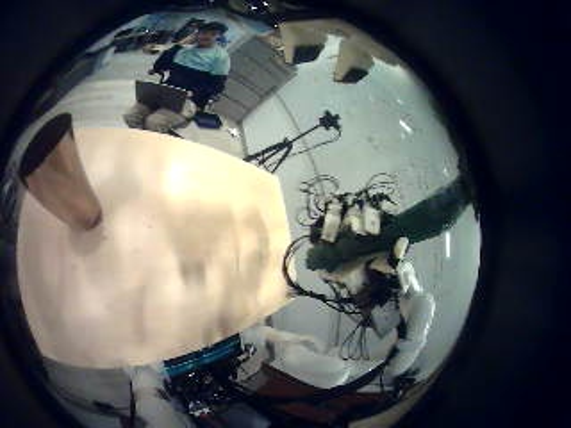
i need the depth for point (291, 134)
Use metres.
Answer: About 1.15 m.
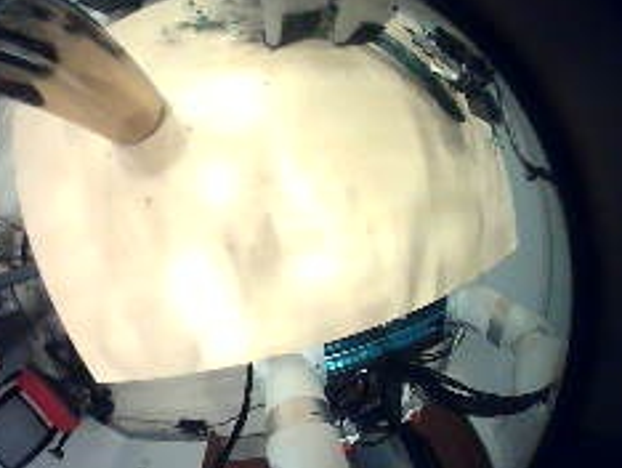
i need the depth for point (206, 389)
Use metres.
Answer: About 0.87 m.
